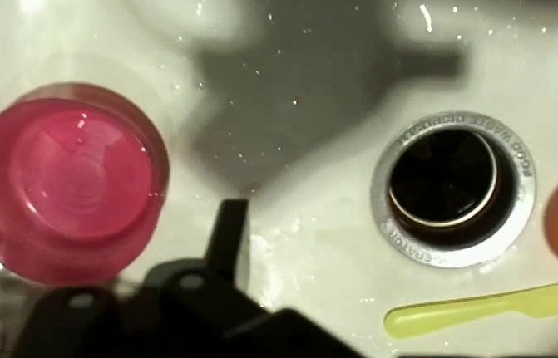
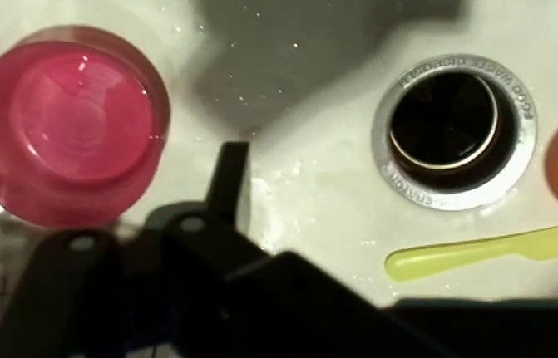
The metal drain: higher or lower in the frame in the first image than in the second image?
Lower

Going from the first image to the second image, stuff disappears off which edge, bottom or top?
Top

